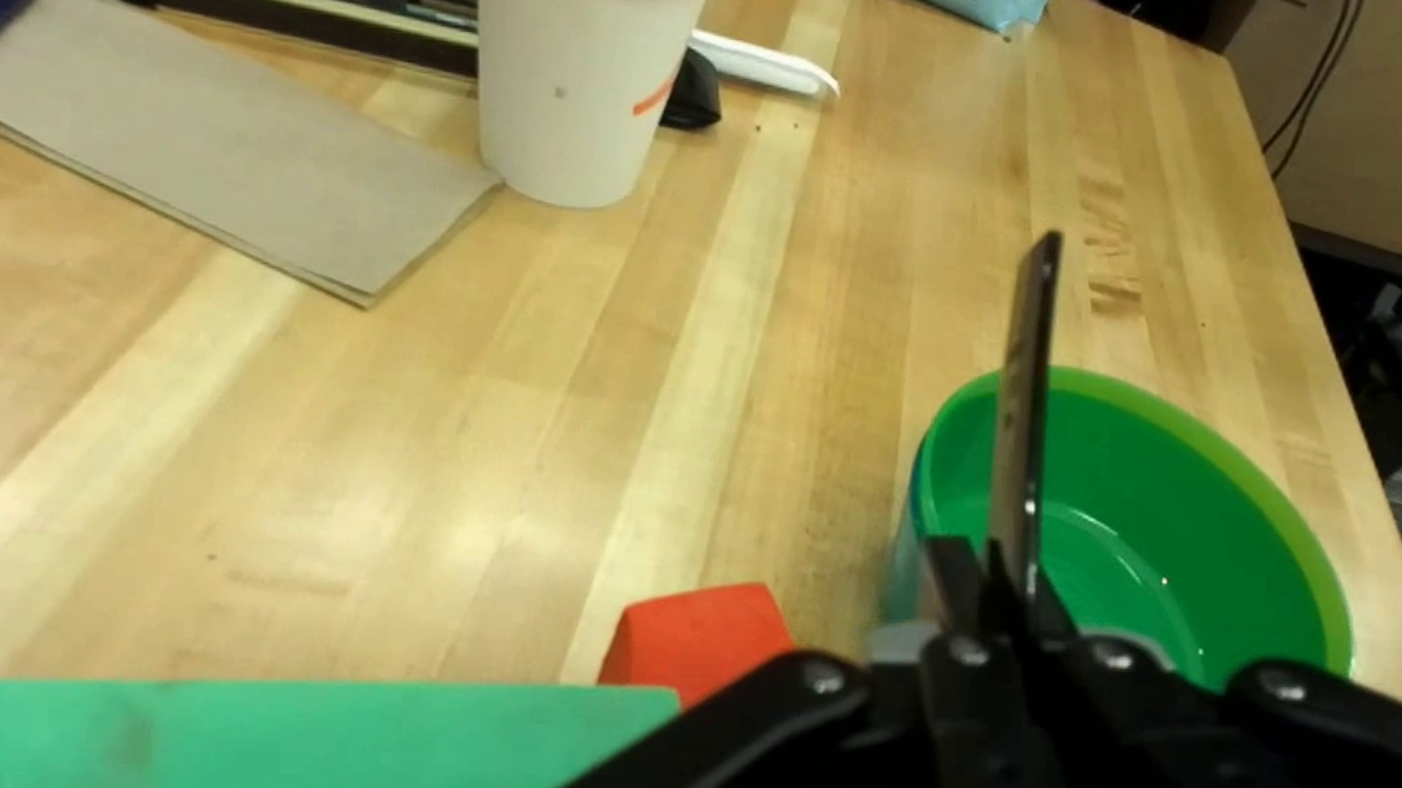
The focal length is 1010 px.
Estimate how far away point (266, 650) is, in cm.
23.6
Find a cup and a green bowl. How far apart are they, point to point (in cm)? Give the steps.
Cup: pixel (582, 57), depth ~ 31.9 cm
Green bowl: pixel (1184, 561), depth ~ 30.5 cm
Gap in the image plane ~ 24.2 cm
Depth gap = 31.9 - 30.5 = 1.4 cm
Total distance = sqrt(gap in the image plane**2 + depth gap**2) = sqrt(24.2**2 + 1.4**2) = 24.2 cm
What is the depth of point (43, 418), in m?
0.256
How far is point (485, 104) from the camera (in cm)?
35.2
